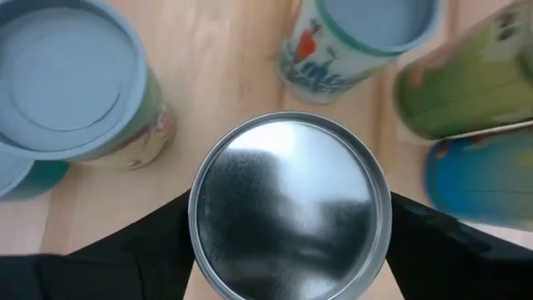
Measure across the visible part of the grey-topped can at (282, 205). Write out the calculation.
Real size ≈ 6.7 cm
Edge pixels: (189, 205), (391, 205)
Size in pixels = 391 − 189 = 202 px
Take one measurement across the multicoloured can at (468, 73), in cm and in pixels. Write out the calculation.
Real size ≈ 6.0 cm
Edge pixels: (460, 35), (480, 129)
Size in pixels = √((480 − 460)² + (129 − 35)²) = 96 px
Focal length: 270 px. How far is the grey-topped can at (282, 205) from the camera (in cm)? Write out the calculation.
Depth = focal length × real size / size in pixels = 270 × 6.7 / 202 = 9.0 cm
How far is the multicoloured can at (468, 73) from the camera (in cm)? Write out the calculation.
Depth = focal length × real size / size in pixels = 270 × 6.0 / 96 = 16.9 cm
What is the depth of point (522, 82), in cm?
13.1
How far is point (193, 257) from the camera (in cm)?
9.0
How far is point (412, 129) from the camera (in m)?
0.211
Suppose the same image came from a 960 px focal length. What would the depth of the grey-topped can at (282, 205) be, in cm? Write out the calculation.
Depth = focal length × real size / size in pixels = 960 × 6.7 / 202 = 31.8 cm
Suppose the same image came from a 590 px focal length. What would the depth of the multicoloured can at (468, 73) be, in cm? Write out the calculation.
Depth = focal length × real size / size in pixels = 590 × 6.0 / 96 = 36.9 cm
